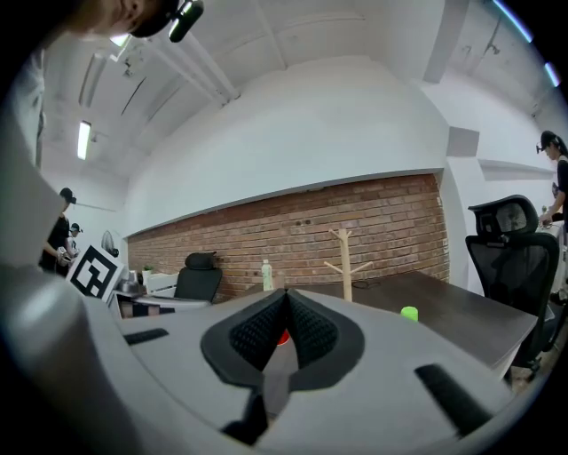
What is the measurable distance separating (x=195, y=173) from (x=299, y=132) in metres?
1.13

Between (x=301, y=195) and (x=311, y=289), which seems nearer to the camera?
(x=311, y=289)

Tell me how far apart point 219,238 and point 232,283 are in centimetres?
43.7

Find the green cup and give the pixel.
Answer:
(408, 314)

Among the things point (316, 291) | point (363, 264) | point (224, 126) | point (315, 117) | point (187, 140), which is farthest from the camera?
point (187, 140)

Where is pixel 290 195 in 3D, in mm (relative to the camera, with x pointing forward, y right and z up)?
(1021, 53, 211)

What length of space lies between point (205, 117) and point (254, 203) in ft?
5.07

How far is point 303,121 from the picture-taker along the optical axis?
90.9 cm

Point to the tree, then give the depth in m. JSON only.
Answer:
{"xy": [345, 266], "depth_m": 0.339}

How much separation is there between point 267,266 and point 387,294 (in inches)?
26.97

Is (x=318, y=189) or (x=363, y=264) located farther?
(x=318, y=189)

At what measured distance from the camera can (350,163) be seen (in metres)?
0.77

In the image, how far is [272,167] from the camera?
94.1cm

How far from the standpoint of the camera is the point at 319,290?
76.5 cm

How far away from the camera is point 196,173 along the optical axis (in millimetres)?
1231

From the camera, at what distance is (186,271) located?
3.424ft

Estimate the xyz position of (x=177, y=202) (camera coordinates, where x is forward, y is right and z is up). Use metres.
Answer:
(1.298, -1.222, 0.242)

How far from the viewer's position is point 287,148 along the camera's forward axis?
3.023 ft

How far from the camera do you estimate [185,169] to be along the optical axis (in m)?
1.33
